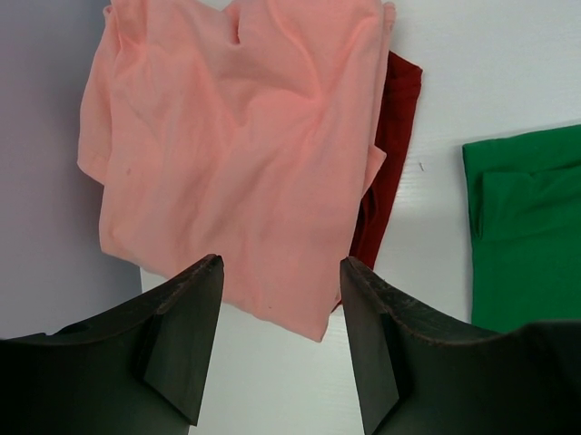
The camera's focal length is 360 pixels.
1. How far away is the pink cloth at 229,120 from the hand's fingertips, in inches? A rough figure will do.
The Euclidean distance from the gripper fingertips to the pink cloth at 229,120 is 6 inches.
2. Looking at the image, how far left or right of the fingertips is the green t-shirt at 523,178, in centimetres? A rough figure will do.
The side-to-side move that centers the gripper on the green t-shirt at 523,178 is 16 centimetres to the right.
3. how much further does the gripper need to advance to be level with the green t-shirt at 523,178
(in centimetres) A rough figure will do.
Along where the gripper points, the separation between its tips and the green t-shirt at 523,178 is 9 centimetres.
